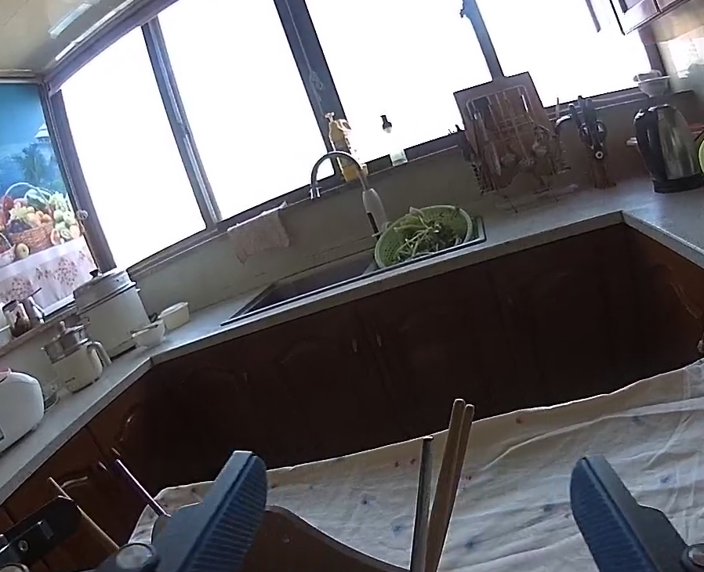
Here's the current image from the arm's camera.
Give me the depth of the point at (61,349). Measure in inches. 54.7 inches.
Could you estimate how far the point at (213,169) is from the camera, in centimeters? 205.9 centimeters.
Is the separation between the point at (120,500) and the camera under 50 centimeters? No.
